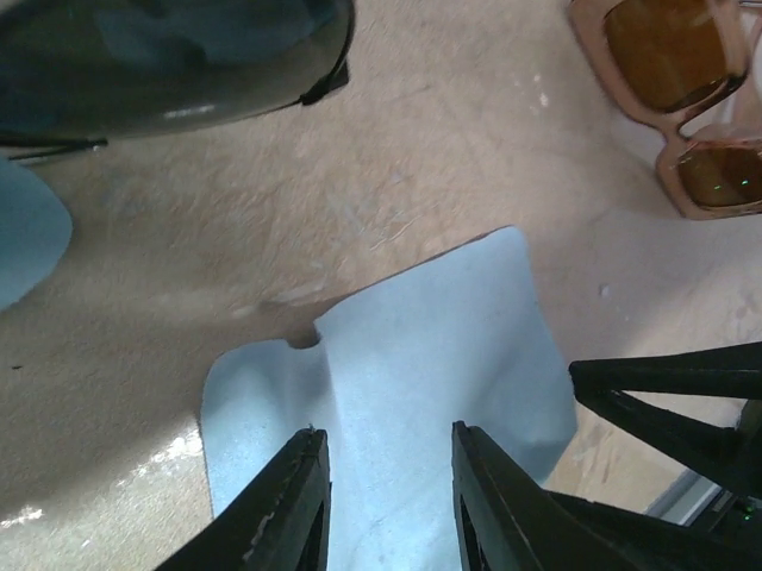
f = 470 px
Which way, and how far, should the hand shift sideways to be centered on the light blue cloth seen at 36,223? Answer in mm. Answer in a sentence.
Laterally, the light blue cloth seen at 36,223 lies away from the gripper tips by 65 millimetres left.
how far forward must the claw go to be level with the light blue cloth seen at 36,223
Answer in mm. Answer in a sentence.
The approach-axis offset between the TCP and the light blue cloth seen at 36,223 is 9 millimetres.
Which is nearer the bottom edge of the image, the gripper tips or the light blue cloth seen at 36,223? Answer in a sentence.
The gripper tips are nearer the bottom of the image than the light blue cloth seen at 36,223.
